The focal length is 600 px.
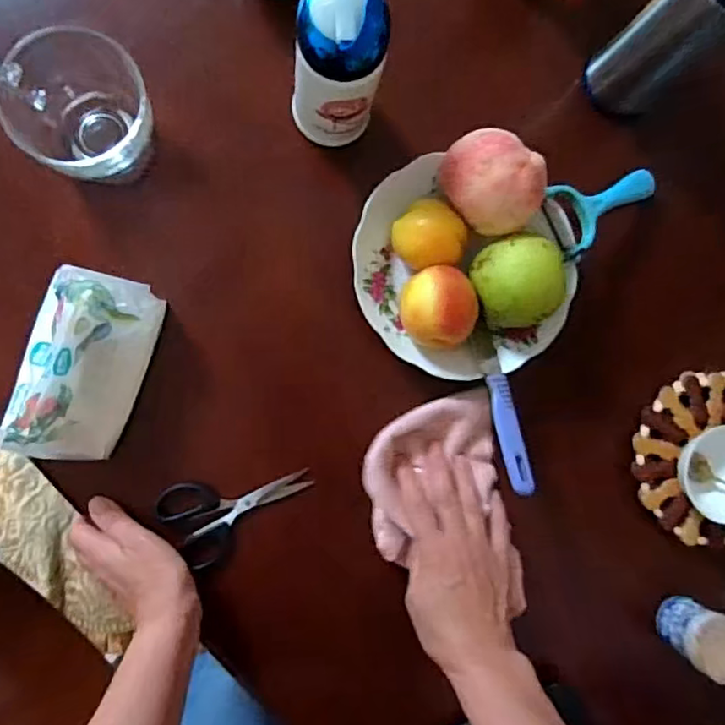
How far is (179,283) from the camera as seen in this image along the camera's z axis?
52.7 centimetres

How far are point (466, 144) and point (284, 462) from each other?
31.2 centimetres

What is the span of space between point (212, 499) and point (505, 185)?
14.23 inches

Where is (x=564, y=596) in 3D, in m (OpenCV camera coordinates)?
(0.204, 0.234, 0.608)

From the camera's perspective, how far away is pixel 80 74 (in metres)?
0.520

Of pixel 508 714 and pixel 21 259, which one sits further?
pixel 21 259

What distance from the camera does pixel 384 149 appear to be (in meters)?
0.557

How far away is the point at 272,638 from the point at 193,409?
21.2 centimetres

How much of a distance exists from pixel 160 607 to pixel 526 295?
1.228 ft

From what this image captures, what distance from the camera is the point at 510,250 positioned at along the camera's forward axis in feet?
1.570

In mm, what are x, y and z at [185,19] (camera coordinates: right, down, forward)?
(-167, -326, 556)

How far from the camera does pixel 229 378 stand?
1.778 ft

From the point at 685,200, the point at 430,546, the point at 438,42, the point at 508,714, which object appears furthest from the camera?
the point at 438,42

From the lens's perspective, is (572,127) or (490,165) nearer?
(490,165)

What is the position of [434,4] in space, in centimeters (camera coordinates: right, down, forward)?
(8.1, -39.9, 65.0)

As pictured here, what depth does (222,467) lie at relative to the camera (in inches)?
21.16

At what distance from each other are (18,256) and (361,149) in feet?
1.041

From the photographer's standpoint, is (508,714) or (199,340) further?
(199,340)

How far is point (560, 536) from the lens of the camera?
0.611 meters

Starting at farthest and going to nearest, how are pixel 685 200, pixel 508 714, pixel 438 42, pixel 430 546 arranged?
pixel 438 42 > pixel 685 200 > pixel 430 546 > pixel 508 714

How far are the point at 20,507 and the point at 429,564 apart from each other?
62.7cm

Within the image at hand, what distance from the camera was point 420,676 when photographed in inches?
20.32

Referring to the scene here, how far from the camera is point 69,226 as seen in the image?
0.510 m
